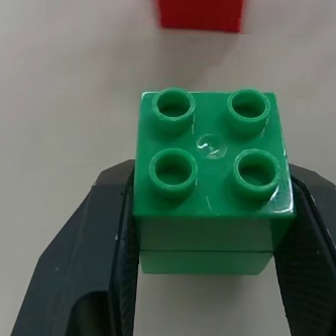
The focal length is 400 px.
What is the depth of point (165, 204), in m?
0.075
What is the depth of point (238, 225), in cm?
7.7
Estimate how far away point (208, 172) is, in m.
0.079
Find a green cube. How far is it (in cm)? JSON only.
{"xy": [211, 171], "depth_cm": 7.9}
